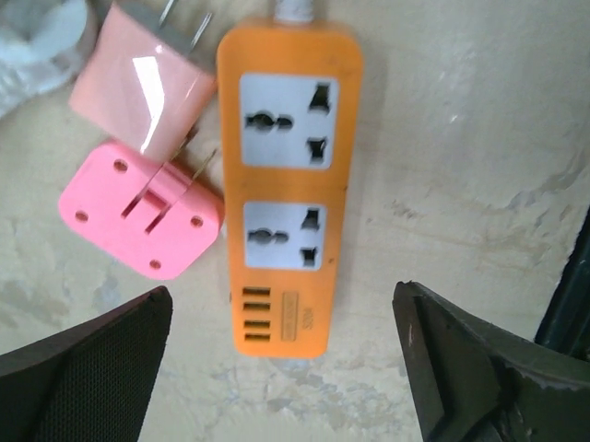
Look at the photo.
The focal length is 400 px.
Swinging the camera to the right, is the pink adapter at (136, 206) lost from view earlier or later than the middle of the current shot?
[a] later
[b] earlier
[b] earlier
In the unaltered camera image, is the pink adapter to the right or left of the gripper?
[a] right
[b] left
[b] left
